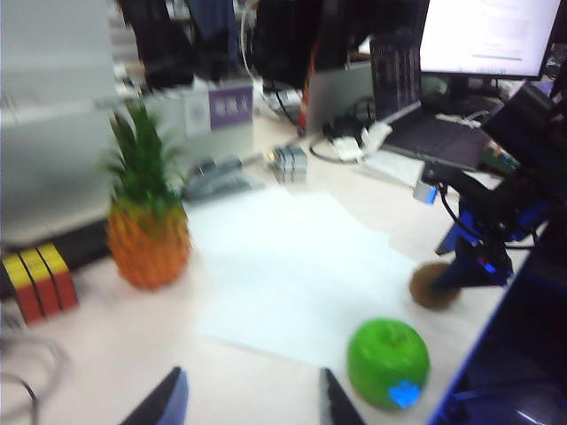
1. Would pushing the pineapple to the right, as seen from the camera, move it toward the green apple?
yes
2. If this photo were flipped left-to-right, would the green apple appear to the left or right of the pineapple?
left
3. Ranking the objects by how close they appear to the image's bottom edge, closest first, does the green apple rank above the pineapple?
yes
